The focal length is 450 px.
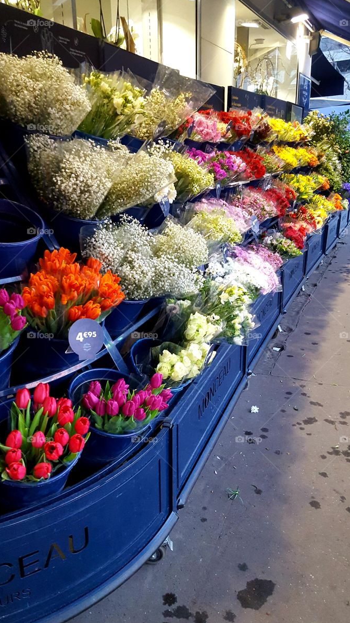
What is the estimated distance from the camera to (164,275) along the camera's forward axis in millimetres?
1842

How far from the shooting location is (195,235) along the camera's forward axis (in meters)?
2.13

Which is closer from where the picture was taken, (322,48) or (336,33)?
(336,33)

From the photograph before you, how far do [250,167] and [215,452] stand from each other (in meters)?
2.10

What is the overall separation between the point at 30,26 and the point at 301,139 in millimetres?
4257

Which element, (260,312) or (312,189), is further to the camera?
(312,189)

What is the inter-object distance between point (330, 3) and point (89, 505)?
800 cm

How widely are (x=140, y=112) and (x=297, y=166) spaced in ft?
12.5

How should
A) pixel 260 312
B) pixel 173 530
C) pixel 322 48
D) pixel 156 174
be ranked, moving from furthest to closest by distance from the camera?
1. pixel 322 48
2. pixel 260 312
3. pixel 173 530
4. pixel 156 174

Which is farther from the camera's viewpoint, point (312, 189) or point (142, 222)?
point (312, 189)

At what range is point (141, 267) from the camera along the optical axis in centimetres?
174

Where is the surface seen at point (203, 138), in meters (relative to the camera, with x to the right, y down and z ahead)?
(0.18, -1.11, 2.85)

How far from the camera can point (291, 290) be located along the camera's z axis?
471cm

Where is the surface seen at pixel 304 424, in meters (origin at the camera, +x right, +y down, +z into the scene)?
(0.82, 0.71, 2.83)

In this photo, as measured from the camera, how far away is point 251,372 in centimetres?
326

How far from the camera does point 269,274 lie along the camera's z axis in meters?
2.95

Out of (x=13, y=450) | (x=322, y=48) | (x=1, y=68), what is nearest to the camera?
(x=13, y=450)

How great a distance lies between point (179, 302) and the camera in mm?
2011

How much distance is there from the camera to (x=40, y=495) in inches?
50.5

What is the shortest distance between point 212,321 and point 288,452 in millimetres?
1000

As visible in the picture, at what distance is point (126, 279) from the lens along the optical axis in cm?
170

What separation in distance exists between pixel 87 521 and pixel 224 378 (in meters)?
1.37

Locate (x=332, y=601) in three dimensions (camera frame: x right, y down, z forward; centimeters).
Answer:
(59, 108, 169)
